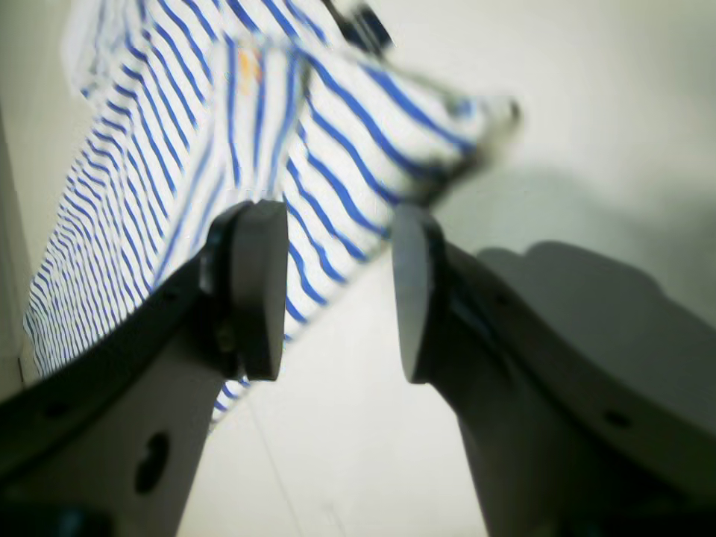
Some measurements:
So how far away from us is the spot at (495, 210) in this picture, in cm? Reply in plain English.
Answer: The z-distance from the camera to the spot at (495, 210) is 16.7cm.
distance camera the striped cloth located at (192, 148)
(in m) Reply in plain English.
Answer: In this image, the depth of the striped cloth located at (192, 148) is roughly 0.305m.
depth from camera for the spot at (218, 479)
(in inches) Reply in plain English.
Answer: The distance between the lens and the spot at (218, 479) is 11.4in.
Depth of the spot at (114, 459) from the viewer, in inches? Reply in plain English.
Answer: The depth of the spot at (114, 459) is 2.3in.
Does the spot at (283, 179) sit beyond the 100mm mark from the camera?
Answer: yes
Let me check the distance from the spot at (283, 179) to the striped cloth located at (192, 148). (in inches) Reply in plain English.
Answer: The spot at (283, 179) and the striped cloth located at (192, 148) sit about 4.3in from each other.
